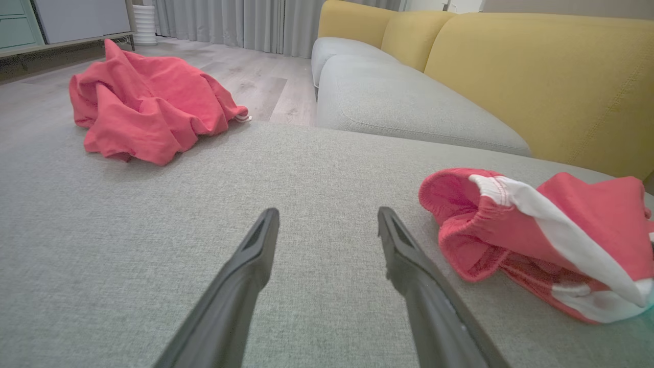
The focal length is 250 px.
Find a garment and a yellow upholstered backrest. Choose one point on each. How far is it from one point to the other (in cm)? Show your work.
Garment: pixel (148, 101), depth: about 25.4 cm
Yellow upholstered backrest: pixel (555, 70), depth: about 67.8 cm
Gap in the image plane: about 87.0 cm
Depth gap = 67.8 - 25.4 = 42.4 cm
Total distance = sqrt(gap in the image plane^2 + depth gap^2) = sqrt(87.0^2 + 42.4^2) = 96.8 cm
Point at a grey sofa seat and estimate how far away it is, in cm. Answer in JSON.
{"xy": [380, 98], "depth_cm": 69.2}
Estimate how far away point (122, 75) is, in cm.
26.2
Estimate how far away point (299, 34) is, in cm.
321.2
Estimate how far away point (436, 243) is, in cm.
21.5
